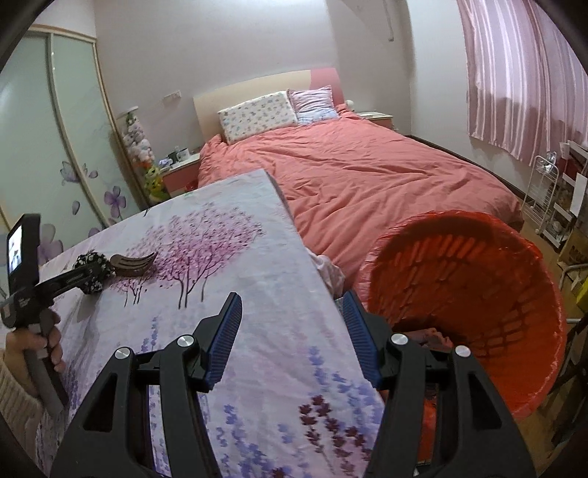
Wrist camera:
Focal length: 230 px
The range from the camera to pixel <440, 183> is 775mm.
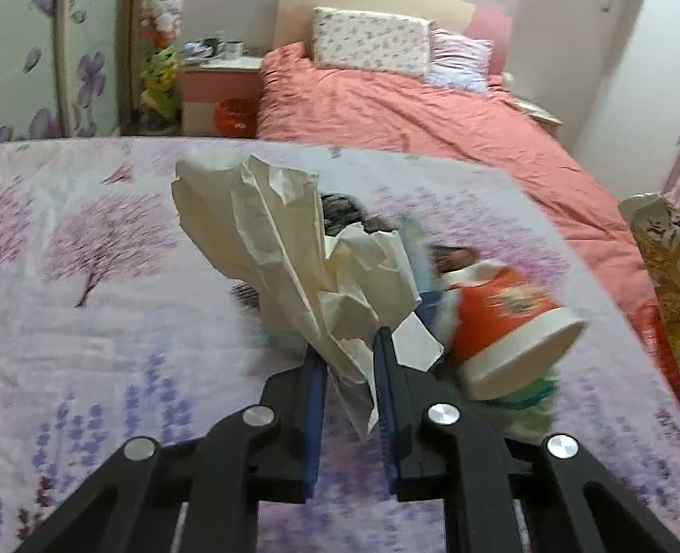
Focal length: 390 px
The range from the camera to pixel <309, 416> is 79mm.
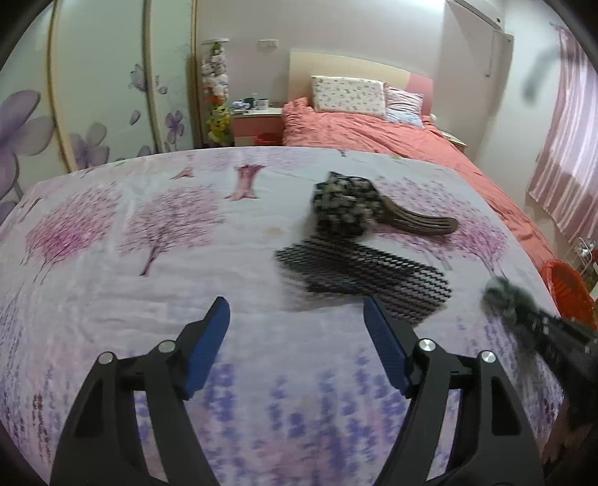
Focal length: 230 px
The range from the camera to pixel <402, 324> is 86mm.
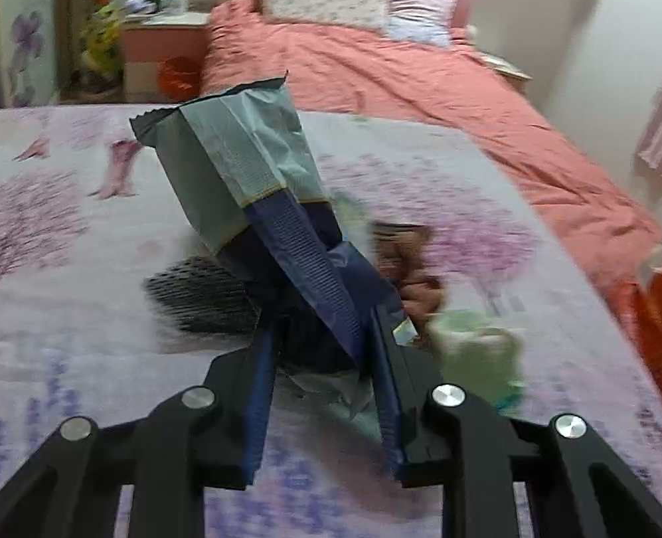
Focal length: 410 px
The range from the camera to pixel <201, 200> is 101mm.
